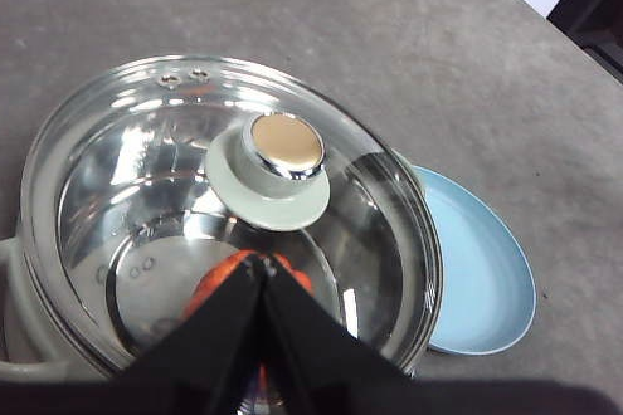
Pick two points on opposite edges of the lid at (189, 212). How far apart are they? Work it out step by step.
True span ≈ 23.8 cm
Edge pixels: (21, 214), (427, 211)
Span in pixels = √((427 - 21)² + (214 - 211)²) = 406 px
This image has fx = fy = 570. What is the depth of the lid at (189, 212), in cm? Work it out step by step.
Depth = focal length × true span / span in pixels = 570 × 23.8 / 406 = 33.4 cm
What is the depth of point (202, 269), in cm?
35.7
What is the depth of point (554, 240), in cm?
62.0
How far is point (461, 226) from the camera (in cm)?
57.9
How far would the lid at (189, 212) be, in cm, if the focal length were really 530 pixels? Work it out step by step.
Depth = focal length × true span / span in pixels = 530 × 23.8 / 406 = 31.1 cm
